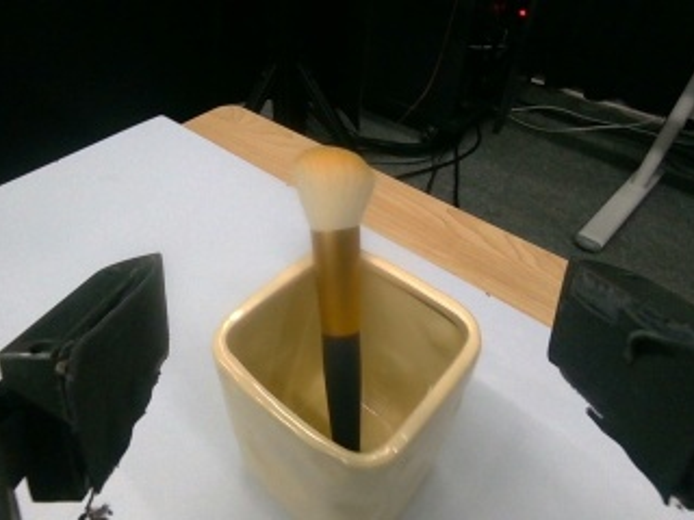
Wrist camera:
Straight-line distance, the brush located at (337, 293) to the cup located at (285, 449)? Round it. Tell me briefly.
Around 0.06 meters, point to point.
Answer this for the image: the cup located at (285, 449) closer to the camera than the point at (135, 57)?
yes
How much distance separates the camera from the brush located at (337, 293)? Round it. Answer in a sentence.
Its depth is about 0.20 meters.
Work out how far the point at (638, 326) is from the camera's viewpoint. Round it. Tell me briefly.
0.07 meters, roughly.
The point at (476, 83) — depth? Round it. Tell me briefly.
Somewhere near 1.58 meters.
